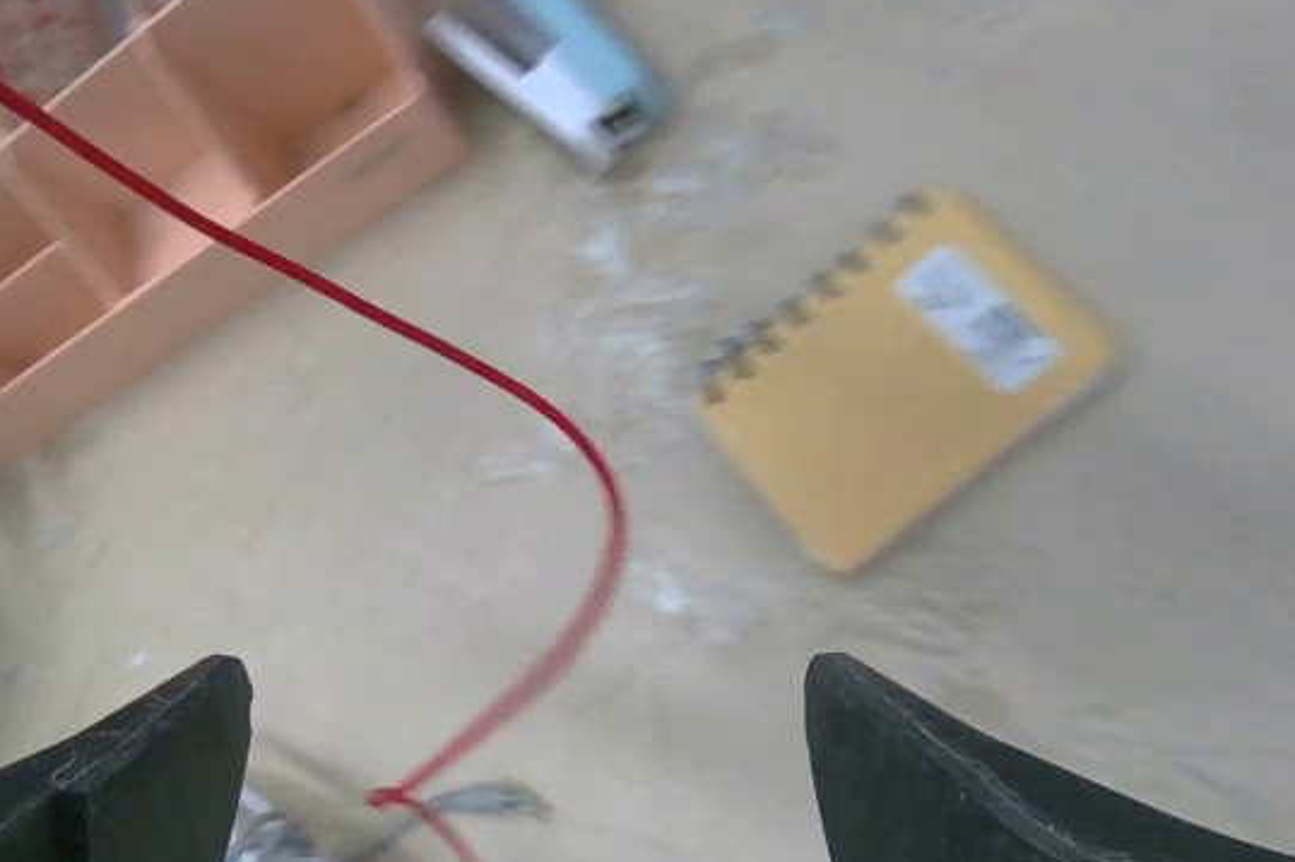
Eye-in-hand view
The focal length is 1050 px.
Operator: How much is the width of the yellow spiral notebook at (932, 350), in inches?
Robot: About 4.3in.
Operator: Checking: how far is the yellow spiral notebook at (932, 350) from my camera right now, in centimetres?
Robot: Looks like 32.4cm.
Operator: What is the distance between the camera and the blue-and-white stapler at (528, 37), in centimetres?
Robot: Looks like 39.8cm.
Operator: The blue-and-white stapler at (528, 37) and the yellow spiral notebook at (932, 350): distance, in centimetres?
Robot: I'd say 19.9cm.
